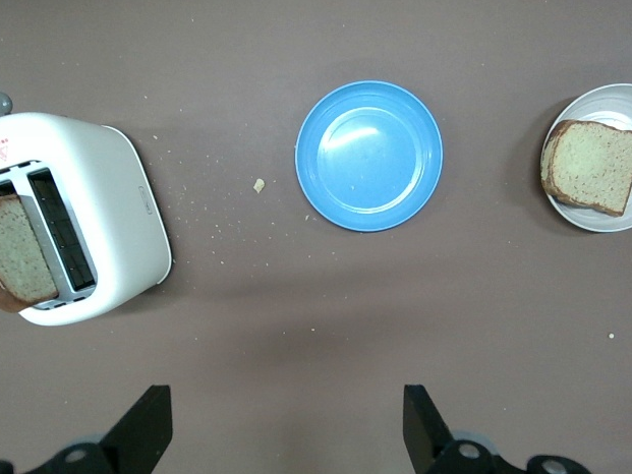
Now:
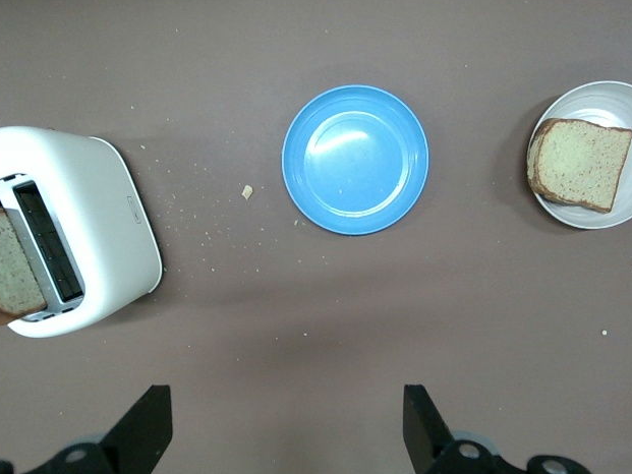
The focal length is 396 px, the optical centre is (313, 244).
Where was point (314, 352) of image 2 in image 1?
[321, 348]
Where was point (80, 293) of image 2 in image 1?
[92, 282]
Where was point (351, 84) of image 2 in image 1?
[367, 80]
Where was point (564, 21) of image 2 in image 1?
[583, 22]
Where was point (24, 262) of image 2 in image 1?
[37, 250]
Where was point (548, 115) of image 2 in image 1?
[563, 116]
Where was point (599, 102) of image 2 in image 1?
[616, 104]
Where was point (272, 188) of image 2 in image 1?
[284, 182]
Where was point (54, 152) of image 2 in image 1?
[69, 139]
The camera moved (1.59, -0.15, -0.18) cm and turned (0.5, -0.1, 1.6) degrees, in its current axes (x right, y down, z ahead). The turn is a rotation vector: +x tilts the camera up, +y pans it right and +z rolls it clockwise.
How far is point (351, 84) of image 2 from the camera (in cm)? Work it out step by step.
Match in image 1: (367, 80)
Lens distortion: small
Without the rotation = (367, 80) rotated by (-0.5, 0.1, -1.6) degrees = (363, 83)
Parallax in x = 363 − 351 = 12 px
Pixels from centre = 363 − 313 = 50 px
Depth = (focal length × move right − pixels from centre × move ahead) ÷ parallax = (396 × 1.59 − 50 × (-0.18)) ÷ 12 = (629.64 − (-9)) ÷ 12 = 638.64 ÷ 12 = 53.2 cm
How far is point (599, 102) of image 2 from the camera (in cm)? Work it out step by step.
Match in image 1: (616, 104)
Lens distortion: small
Without the rotation = (616, 104) rotated by (-0.5, 0.1, -1.6) degrees = (612, 99)
Parallax in x = 612 − 599 = 13 px
Pixels from centre = 612 − 313 = 299 px
Depth = (focal length × move right − pixels from centre × move ahead) ÷ parallax = (396 × 1.59 − 299 × (-0.18)) ÷ 13 = (629.64 − (-53.82)) ÷ 13 = 683.46 ÷ 13 = 52.6 cm
